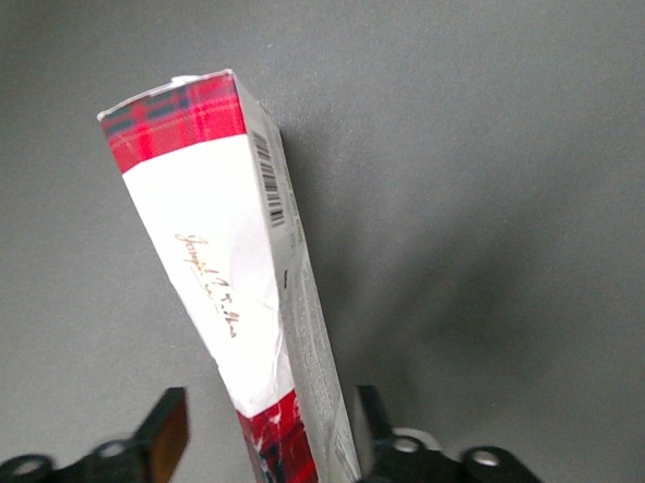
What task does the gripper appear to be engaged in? The gripper appears to be positioned to grasp a carton with its two fingers.
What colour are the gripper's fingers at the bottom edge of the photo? The gripper's fingers are mainly black.
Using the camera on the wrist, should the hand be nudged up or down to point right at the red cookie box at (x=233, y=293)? Up
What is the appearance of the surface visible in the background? A plain, smooth grey surface
